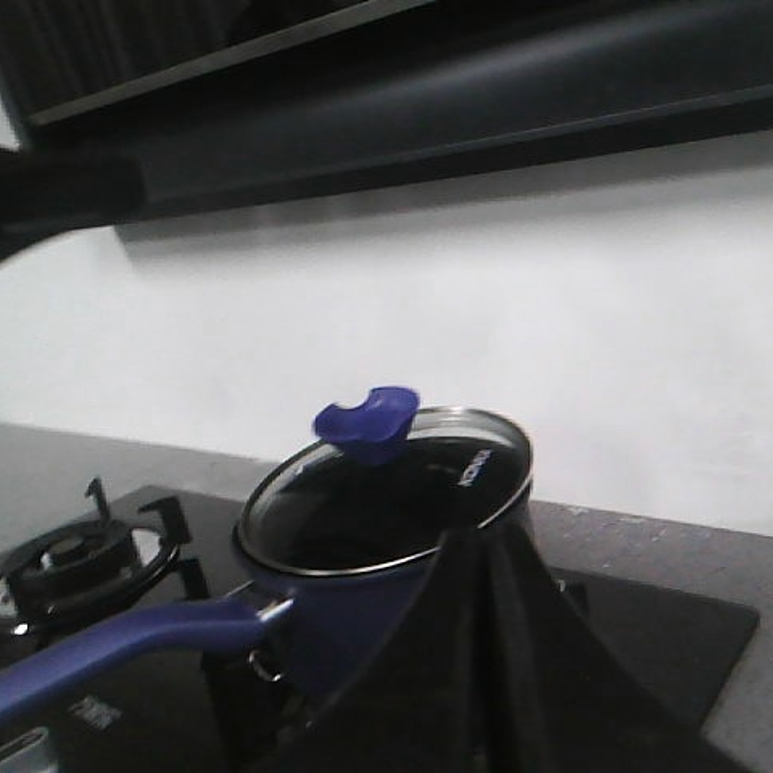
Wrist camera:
Input: The blue lid knob @ column 366, row 419 less wide than 0.07 m?
A. No
B. Yes
Output: B
Input: What is the true 3D distance from the blue lid knob @ column 366, row 419 to the range hood @ column 456, row 97?
A. 0.084 m
B. 0.154 m
C. 0.282 m
Output: C
